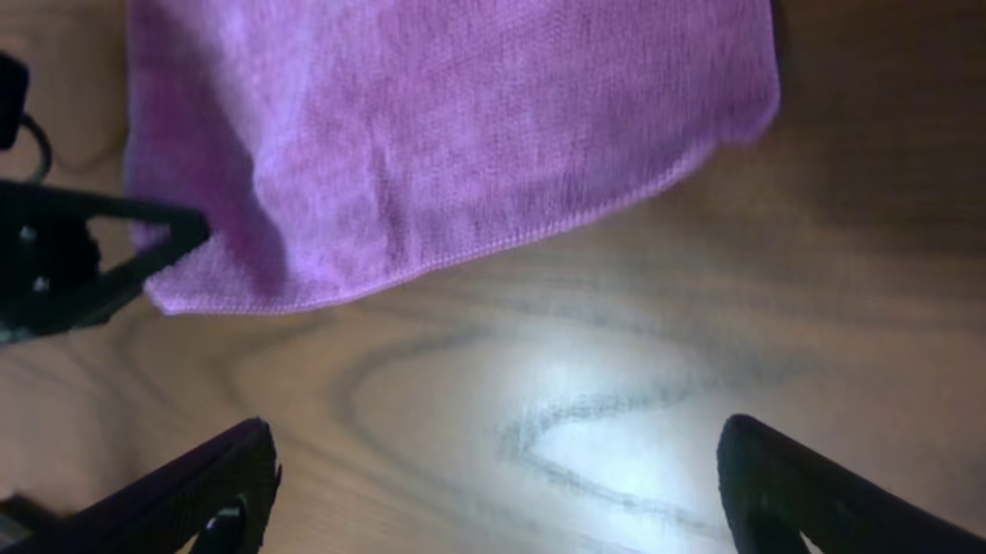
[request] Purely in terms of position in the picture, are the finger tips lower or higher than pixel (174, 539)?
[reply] higher
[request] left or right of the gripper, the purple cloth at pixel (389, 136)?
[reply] left
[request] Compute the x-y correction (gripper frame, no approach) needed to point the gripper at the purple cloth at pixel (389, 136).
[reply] 4.2 cm to the left; 3.7 cm up
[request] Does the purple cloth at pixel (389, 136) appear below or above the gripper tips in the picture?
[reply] above
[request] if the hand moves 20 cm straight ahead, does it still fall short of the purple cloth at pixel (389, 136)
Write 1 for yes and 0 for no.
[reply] 0
